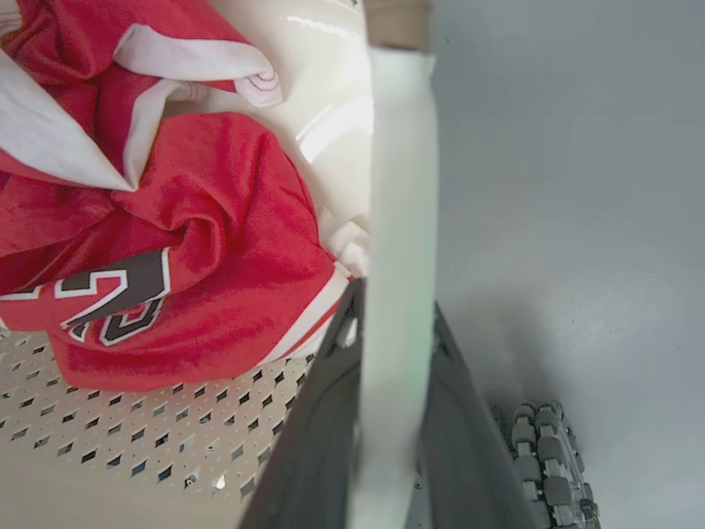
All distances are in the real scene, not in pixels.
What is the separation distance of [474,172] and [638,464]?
0.36 metres

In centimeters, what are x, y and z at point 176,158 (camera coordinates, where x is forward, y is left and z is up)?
(21.2, 8.2, 5.0)

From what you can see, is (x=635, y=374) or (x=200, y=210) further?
(x=635, y=374)

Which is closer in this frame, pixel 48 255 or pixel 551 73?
pixel 48 255

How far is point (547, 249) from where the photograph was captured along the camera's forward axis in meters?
0.41

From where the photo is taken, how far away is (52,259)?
0.20 meters

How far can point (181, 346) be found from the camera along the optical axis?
225 millimetres

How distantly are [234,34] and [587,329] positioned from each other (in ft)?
1.31

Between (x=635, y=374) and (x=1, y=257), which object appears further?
(x=635, y=374)

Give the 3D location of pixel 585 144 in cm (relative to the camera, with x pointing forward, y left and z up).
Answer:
(37.9, -20.4, 10.6)

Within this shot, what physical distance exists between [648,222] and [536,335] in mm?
147

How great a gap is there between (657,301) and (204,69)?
0.42m

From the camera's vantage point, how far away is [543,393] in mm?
459

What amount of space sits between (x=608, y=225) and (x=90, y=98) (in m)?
0.40

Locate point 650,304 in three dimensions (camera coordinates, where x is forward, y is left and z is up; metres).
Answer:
(0.402, -0.280, -0.038)

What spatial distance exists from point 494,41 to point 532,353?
301 mm

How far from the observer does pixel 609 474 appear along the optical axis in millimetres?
469

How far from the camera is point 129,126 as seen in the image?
21.2 cm

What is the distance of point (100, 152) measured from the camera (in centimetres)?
19.4

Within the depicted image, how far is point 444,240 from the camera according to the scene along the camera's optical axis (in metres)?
0.43

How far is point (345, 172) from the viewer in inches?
9.32
